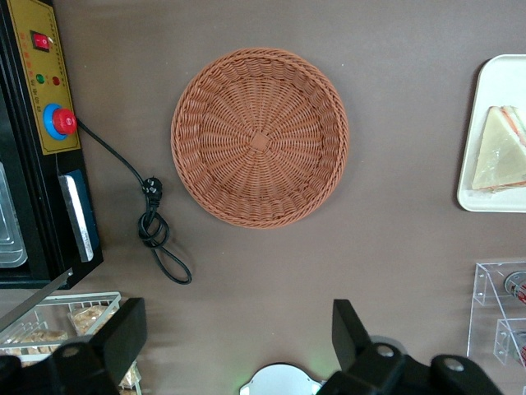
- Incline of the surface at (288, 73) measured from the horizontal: 62 deg
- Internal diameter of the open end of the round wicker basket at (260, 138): 273 mm
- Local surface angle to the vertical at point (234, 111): 87 deg
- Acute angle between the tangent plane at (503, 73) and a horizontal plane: 2 deg
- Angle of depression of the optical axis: 75 deg
